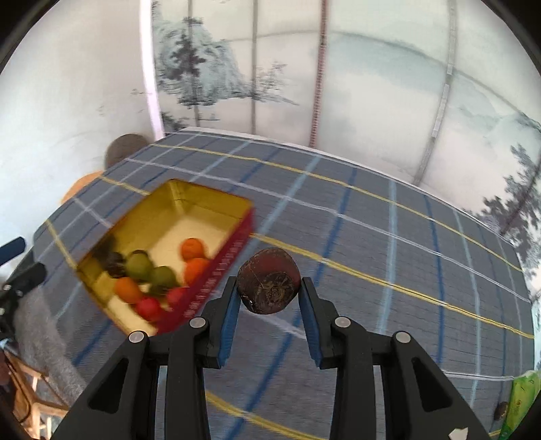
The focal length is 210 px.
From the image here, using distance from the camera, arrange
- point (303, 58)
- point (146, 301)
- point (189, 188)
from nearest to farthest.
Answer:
point (146, 301)
point (189, 188)
point (303, 58)

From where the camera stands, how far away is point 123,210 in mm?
348

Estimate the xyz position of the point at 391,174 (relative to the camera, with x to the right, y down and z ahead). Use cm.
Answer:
(52.0, -23.3, 74.7)

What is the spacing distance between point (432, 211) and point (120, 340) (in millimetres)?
630

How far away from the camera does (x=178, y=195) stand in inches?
13.88

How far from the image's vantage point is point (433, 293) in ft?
0.76

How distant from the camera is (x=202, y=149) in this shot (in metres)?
0.54

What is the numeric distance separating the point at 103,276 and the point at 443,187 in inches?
41.81

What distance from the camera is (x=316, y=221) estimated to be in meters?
0.33

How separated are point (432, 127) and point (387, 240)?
0.62 metres

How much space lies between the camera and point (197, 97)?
1.19 meters

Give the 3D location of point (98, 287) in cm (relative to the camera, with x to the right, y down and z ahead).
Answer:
(-25.2, 8.6, 22.3)

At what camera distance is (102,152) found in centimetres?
118.7

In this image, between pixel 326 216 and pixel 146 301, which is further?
pixel 326 216

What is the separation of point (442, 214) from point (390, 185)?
15.5cm

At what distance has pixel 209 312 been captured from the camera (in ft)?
0.28

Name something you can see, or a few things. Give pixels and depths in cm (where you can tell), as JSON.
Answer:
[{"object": "green packet", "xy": [520, 402]}, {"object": "dark brown round fruit", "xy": [268, 286], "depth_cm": 10.2}]

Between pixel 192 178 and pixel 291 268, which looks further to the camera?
pixel 192 178
